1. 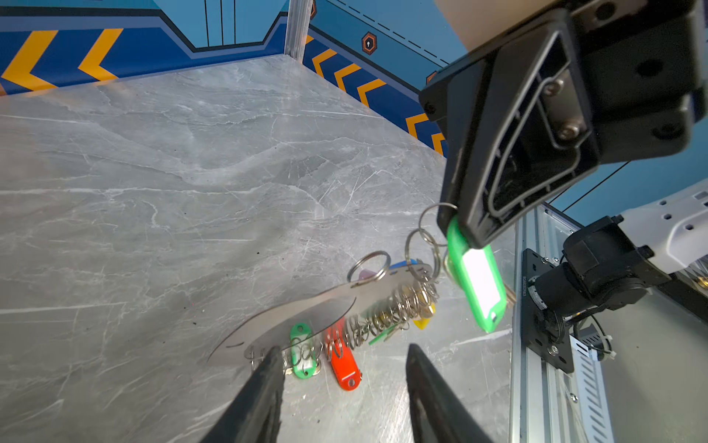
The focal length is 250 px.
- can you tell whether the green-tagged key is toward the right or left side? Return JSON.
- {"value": "right"}
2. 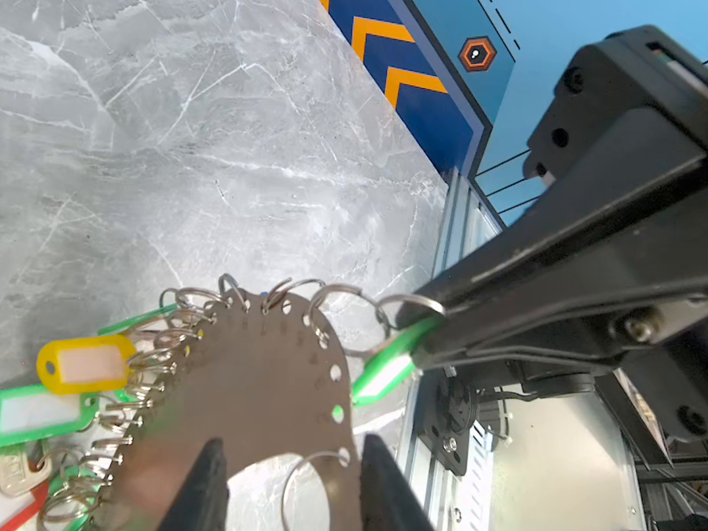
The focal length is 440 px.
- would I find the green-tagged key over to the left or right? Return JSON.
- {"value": "left"}
